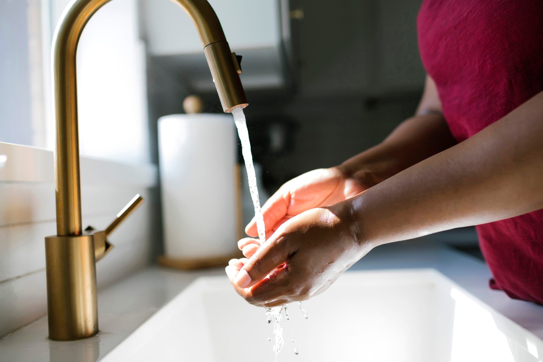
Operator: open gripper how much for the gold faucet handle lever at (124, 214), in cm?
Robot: 1.1 cm.
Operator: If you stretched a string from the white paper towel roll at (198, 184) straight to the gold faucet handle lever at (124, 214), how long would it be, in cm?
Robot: 33.3 cm.
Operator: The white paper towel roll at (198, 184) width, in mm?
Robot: 137 mm.
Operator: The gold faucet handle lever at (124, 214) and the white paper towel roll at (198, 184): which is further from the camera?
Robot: The white paper towel roll.
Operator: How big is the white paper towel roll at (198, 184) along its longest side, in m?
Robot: 0.268 m.
